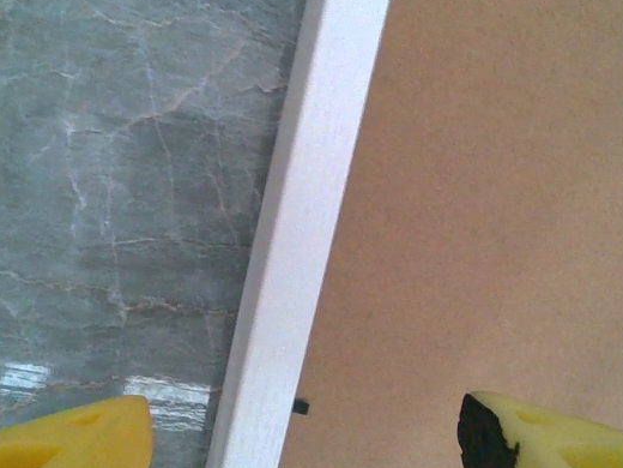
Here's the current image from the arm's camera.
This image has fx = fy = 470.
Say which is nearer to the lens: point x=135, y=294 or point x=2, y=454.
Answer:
point x=2, y=454
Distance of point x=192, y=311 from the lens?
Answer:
Maybe 15.8cm.
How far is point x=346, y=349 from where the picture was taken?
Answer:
About 17.2cm.
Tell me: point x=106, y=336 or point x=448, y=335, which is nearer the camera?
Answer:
point x=106, y=336
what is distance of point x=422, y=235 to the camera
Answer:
17.3cm, roughly.
